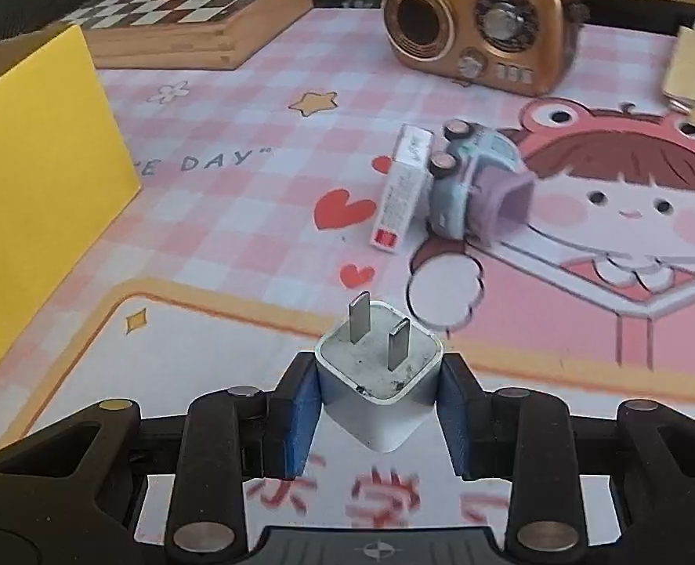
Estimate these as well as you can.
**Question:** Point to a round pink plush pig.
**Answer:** I can't see the round pink plush pig here.

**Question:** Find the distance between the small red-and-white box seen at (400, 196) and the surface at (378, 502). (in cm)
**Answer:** 13.1cm

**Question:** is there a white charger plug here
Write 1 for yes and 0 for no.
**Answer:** 1

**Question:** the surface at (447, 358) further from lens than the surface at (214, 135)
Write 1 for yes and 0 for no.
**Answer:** 0

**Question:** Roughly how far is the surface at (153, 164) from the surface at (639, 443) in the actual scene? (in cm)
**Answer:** 36.7cm

